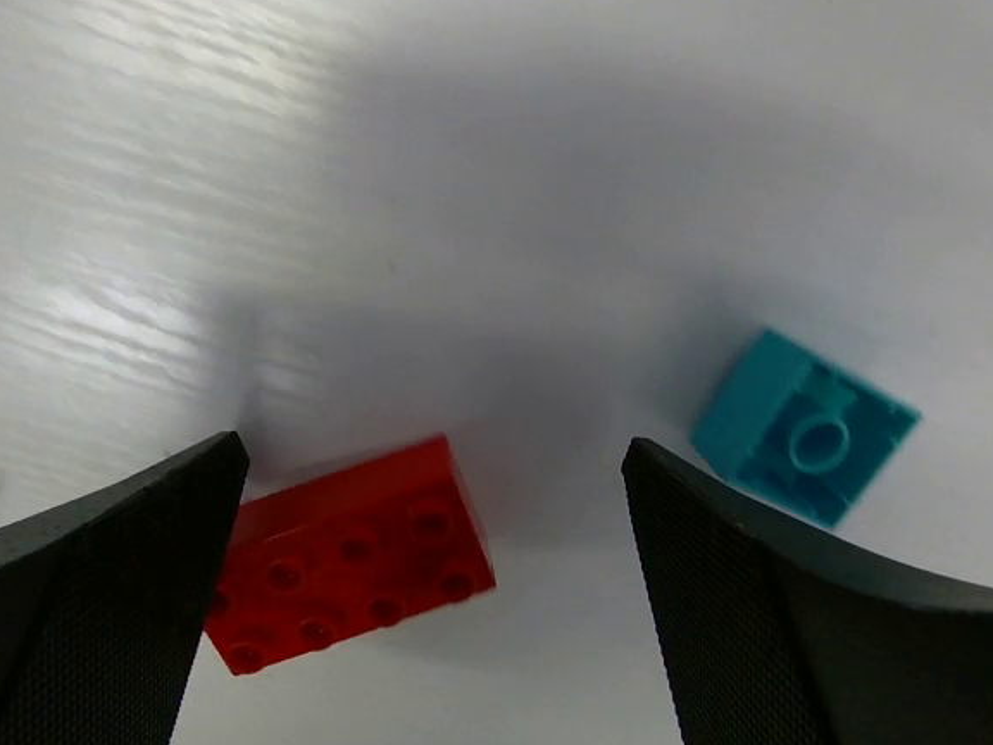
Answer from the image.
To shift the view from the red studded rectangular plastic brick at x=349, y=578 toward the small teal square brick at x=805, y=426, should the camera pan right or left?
right
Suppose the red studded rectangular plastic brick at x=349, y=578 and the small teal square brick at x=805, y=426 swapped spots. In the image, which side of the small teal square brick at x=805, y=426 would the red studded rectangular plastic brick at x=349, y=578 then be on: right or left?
right
